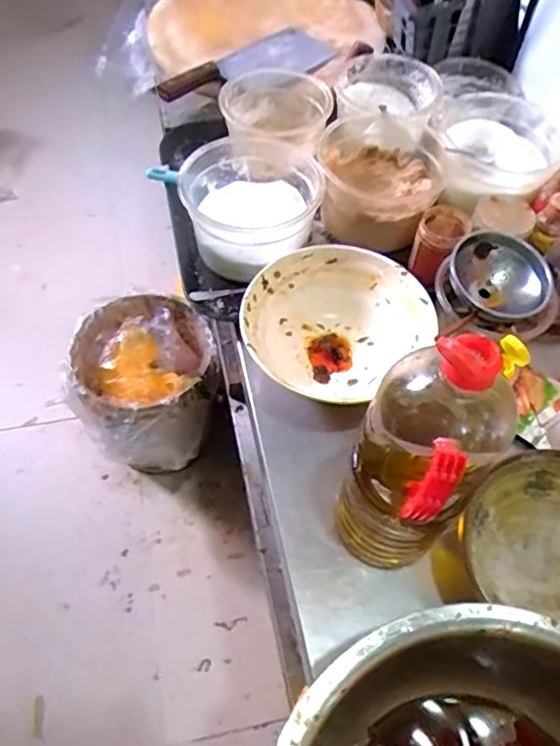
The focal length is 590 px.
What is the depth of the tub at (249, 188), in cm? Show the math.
Edge pixels: (177, 191), (324, 191)
Actual size ≈ 19.3 cm
Apparent size = 324 - 177 = 147 px
Distance = focal length · actual size / apparent size = 590 · 19.3 / 147 = 77.5 cm
